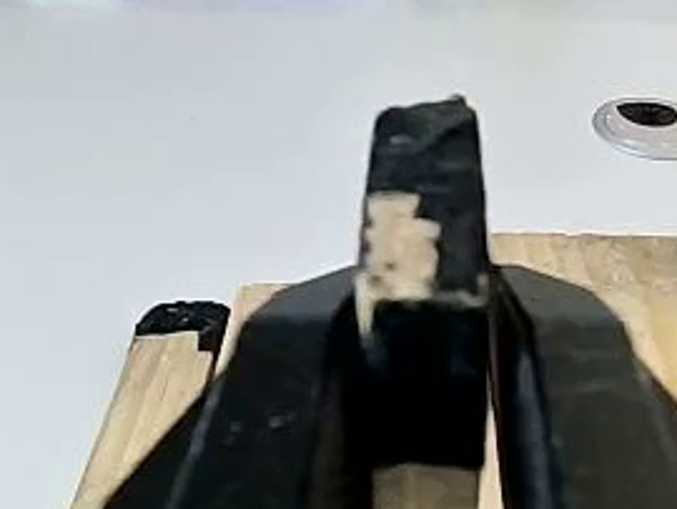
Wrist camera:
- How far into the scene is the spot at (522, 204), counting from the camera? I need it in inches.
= 11.7
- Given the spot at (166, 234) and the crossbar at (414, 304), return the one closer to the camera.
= crossbar at (414, 304)
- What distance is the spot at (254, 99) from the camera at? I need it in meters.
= 0.376
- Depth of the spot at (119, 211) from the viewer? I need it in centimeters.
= 30.1
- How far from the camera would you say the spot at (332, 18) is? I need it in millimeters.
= 460
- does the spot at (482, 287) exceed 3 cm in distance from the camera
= yep
